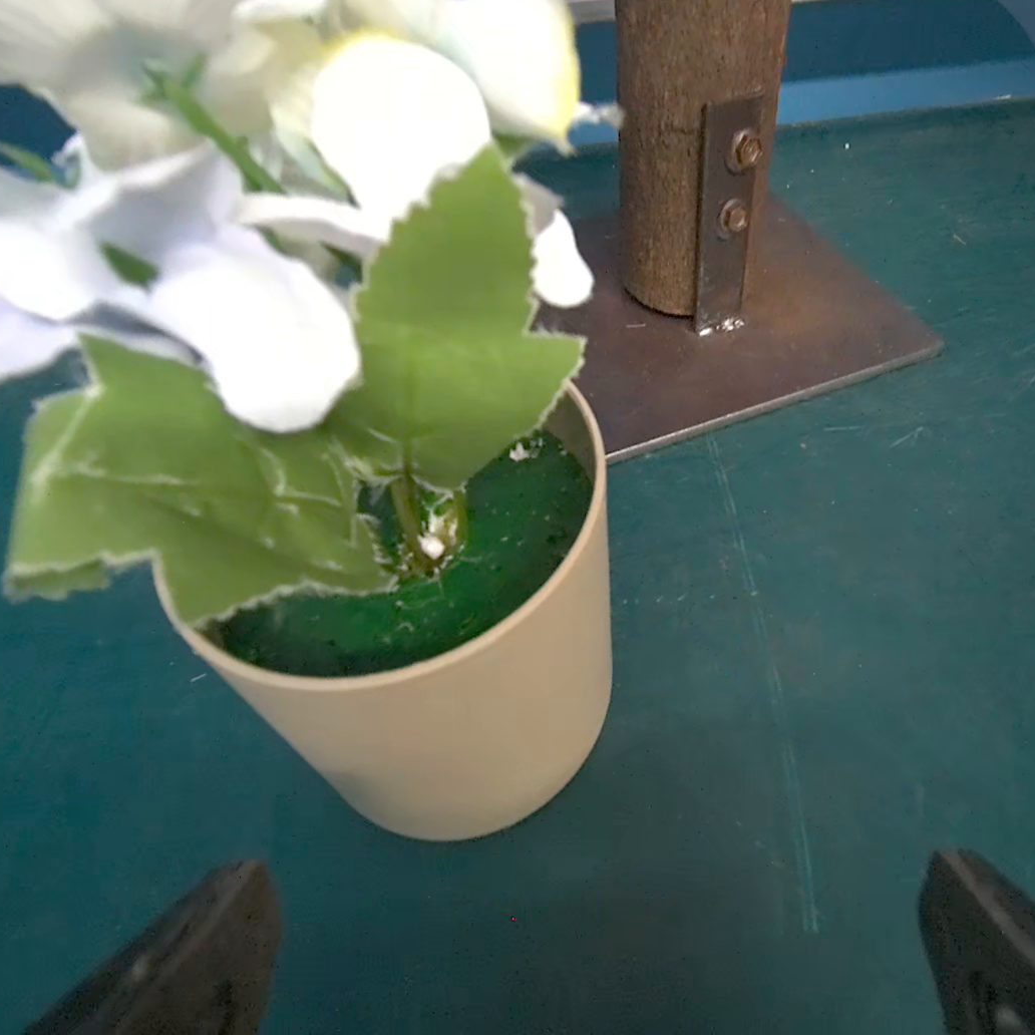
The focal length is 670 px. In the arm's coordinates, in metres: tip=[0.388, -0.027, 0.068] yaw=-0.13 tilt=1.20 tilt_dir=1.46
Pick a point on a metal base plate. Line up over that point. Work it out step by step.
Metal base plate: pixel (743, 353)
Going straight down, the gripper lands at: (616, 935)
Gap right in the image ≈ 0.049 m
Gap up in the image ≈ 0.166 m
Image right, in the arm's axes = (cos(yaw), sin(yaw)) = (cos(-0.13), sin(-0.13)) = (0.992, -0.130)
Image up, in the arm's axes = (-sin(yaw), cos(yaw)) = (0.130, 0.992)
Move = gap right × image right + gap up × image up = 0.049 × (0.992, -0.130) + 0.166 × (0.130, 0.992) = (0.070, 0.158) m
Target = tip + move = (0.388, -0.027) + (0.070, 0.158) = (0.458, 0.131) m
Length of the move = √(0.070² + 0.158²) = 0.173 m
Lined up before moving (within 0.02 m)? 0.173 ≥ 0.02, so no
